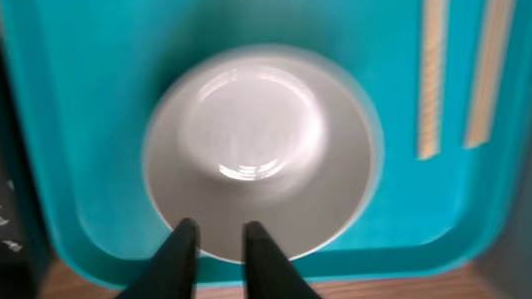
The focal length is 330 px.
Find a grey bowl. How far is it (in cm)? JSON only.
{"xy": [262, 143], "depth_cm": 21.1}
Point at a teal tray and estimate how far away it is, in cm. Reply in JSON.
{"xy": [81, 89], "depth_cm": 20.1}
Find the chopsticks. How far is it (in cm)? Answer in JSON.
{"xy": [430, 49], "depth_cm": 19.7}
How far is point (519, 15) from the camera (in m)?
0.188
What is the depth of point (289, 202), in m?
0.212
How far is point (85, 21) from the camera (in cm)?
19.0
